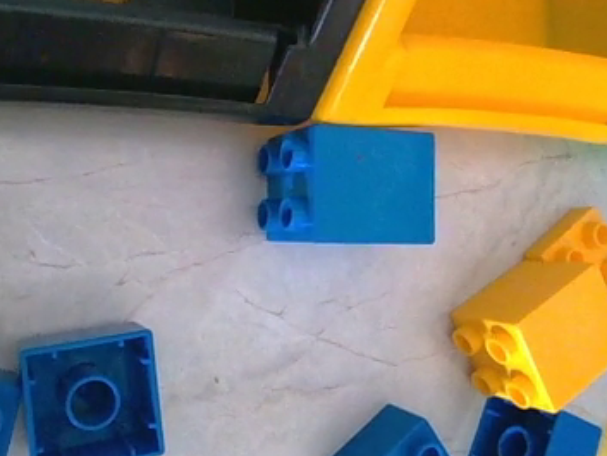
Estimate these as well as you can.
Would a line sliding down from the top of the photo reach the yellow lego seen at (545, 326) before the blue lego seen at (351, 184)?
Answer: no
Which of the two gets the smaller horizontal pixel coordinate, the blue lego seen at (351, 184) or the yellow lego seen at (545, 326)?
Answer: the blue lego
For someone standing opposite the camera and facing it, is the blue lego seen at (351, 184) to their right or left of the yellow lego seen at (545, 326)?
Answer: right
